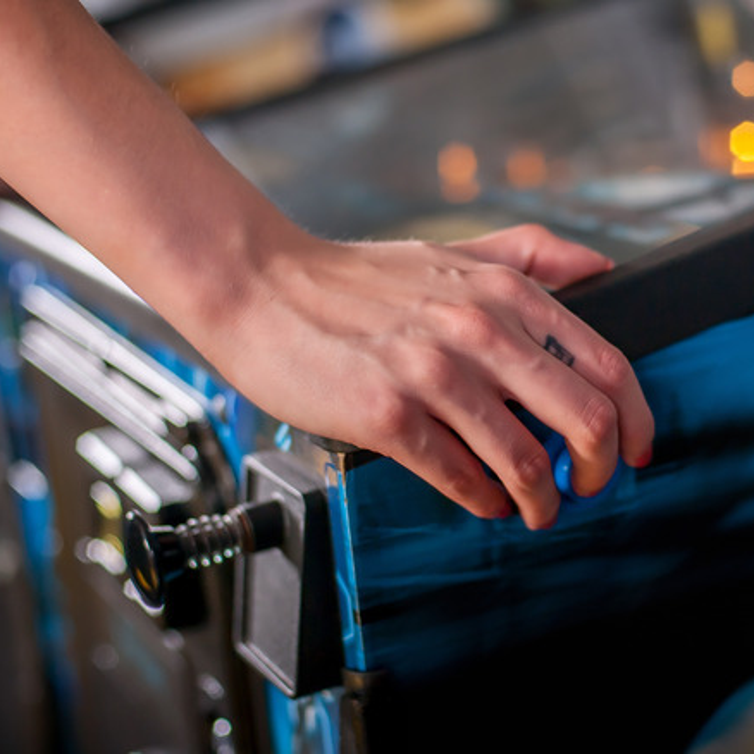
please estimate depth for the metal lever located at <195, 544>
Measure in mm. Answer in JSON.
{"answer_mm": 609}
